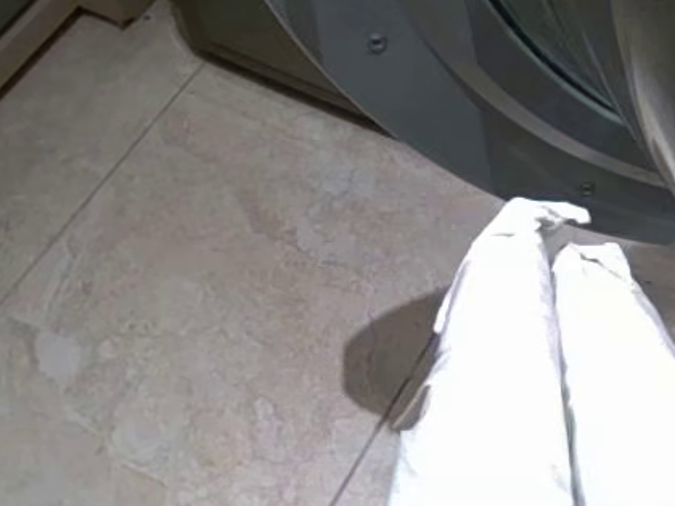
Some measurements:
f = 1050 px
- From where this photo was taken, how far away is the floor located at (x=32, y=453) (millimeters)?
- Approximately 858mm
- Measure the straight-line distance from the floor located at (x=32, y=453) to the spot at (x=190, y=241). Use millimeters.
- Approximately 224mm
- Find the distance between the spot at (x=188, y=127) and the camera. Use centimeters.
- Approximately 101.1cm
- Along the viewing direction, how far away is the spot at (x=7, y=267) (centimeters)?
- Approximately 95.7cm
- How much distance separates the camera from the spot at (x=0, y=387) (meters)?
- Approximately 0.893m
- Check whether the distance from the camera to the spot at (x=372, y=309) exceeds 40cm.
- Yes
